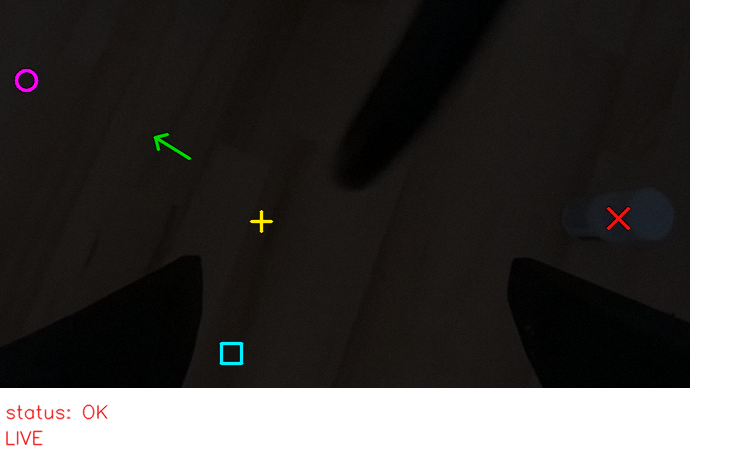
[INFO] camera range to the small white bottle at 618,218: 32.1 cm
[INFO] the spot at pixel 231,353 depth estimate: 32.6 cm
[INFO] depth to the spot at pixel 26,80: 31.8 cm
